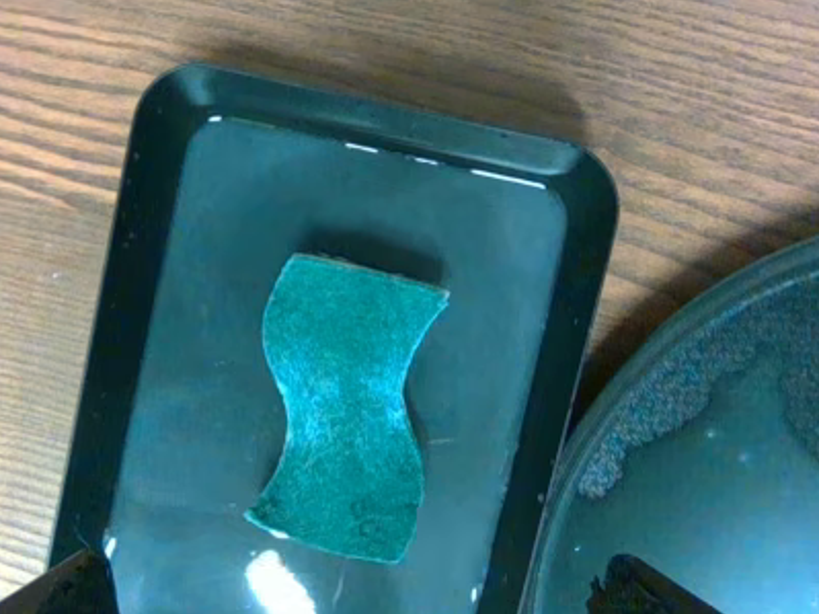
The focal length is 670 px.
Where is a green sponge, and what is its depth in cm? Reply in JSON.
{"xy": [347, 313], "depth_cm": 26.2}
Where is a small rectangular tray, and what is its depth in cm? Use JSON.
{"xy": [276, 169], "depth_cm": 29.0}
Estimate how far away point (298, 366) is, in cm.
26.7
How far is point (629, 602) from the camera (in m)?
0.082
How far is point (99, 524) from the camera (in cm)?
29.3
